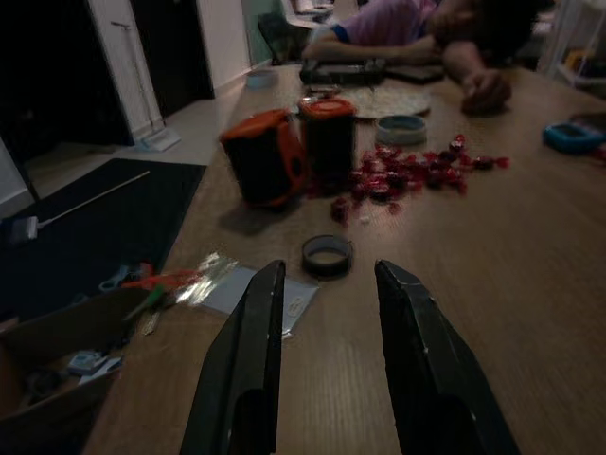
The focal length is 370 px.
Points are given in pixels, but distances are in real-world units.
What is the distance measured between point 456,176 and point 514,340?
0.767ft

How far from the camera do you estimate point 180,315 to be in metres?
0.285

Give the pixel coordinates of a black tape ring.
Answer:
(329, 254)

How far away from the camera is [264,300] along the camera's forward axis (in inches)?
3.38

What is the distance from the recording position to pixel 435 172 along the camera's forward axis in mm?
445

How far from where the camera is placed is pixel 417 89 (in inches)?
30.94

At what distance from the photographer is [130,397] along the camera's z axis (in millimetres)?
233

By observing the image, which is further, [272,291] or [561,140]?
[561,140]

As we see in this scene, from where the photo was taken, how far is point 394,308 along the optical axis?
8.9cm

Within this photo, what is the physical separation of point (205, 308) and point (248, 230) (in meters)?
0.105

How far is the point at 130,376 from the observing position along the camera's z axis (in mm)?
246

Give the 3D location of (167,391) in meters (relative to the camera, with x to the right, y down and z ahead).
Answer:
(-0.089, 0.103, 0.236)

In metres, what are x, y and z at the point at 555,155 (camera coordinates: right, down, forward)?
(0.327, -0.097, 0.481)

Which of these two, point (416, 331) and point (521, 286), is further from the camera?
point (521, 286)

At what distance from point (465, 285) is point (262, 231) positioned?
0.190 m

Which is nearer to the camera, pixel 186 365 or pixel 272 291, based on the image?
pixel 272 291

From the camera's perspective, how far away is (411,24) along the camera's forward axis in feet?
3.119

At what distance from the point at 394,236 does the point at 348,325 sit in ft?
0.379
